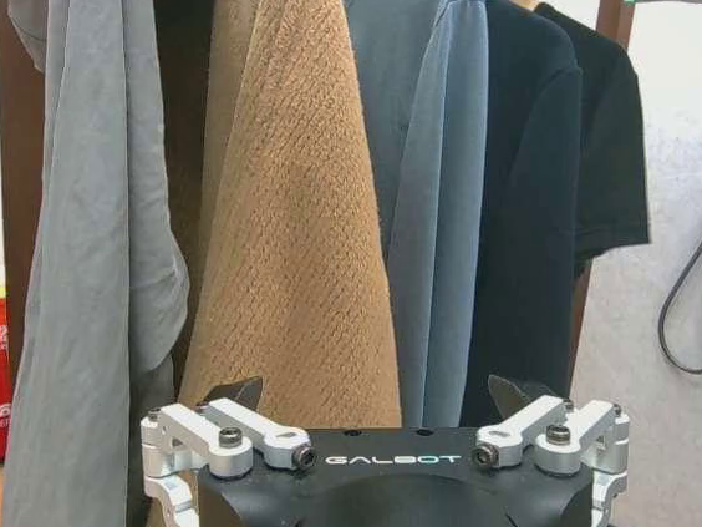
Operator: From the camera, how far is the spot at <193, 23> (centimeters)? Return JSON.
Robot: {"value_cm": 29}
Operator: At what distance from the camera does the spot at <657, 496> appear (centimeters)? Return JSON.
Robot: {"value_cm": 127}
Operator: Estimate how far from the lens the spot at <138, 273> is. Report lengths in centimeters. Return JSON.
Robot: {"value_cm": 21}
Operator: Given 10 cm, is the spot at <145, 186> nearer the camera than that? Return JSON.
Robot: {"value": false}
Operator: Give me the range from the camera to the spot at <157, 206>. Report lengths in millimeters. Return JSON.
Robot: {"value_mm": 214}
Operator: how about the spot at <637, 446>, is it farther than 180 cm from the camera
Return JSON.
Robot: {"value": false}
